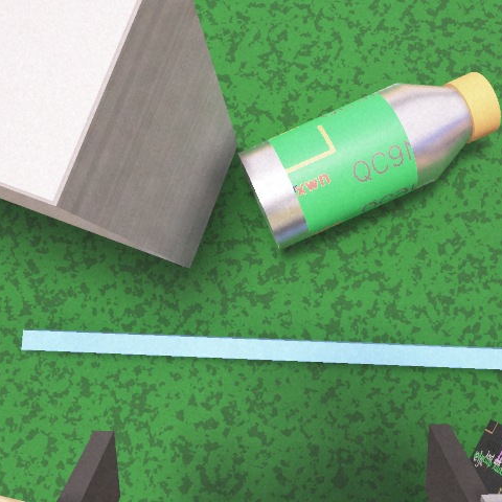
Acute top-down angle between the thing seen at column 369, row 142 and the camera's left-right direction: 24 deg
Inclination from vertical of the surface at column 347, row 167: 73 deg
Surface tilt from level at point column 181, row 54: 90 deg
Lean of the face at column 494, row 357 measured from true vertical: 90 deg
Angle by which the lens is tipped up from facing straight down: 8 deg
